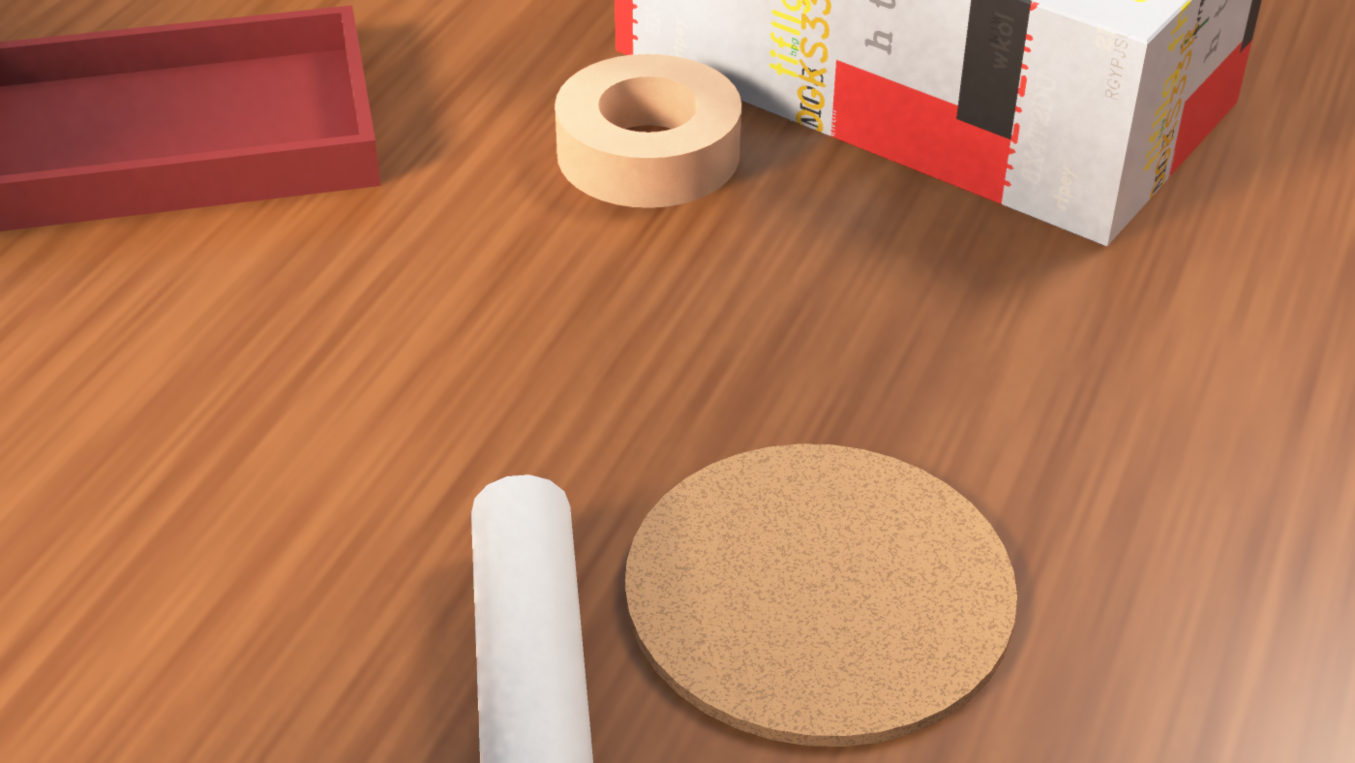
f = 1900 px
- I'm trying to figure out if pixel (x=117, y=129) or the coaster at (x=820, y=595) is closer to the camera. Which?
- the coaster at (x=820, y=595)
- Relative to the camera, is pixel (x=653, y=49) farther off than pixel (x=498, y=608)? Reply YES or NO.
- YES
- Which has the lower depth value, pixel (x=742, y=475) or pixel (x=642, y=189)?
- Pixel (x=742, y=475) is closest.
